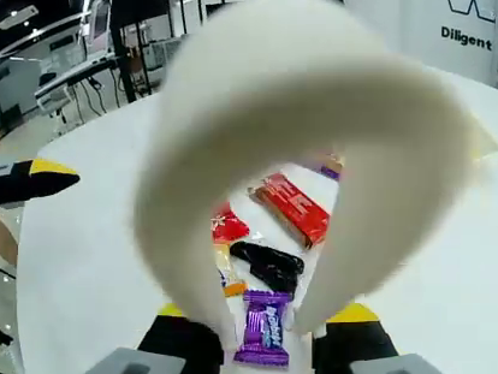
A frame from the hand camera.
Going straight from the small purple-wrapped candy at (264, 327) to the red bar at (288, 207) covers 8.9 cm.
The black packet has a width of 2.1 cm.
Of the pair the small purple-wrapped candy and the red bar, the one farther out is the red bar.
